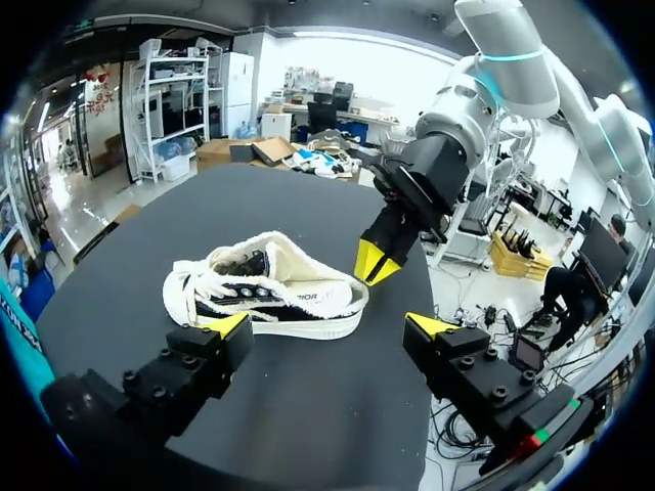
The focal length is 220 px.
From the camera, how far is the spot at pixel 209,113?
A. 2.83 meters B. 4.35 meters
A
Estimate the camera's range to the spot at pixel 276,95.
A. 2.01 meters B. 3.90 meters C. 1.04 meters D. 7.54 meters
B
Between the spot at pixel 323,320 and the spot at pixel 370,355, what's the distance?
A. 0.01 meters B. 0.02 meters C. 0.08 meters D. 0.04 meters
C
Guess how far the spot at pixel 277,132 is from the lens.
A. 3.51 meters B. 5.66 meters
A
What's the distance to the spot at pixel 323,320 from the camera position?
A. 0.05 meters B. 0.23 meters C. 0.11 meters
B
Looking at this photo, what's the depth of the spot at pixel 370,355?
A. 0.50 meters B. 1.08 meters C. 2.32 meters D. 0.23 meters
D
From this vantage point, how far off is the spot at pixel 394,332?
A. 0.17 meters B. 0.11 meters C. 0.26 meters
C
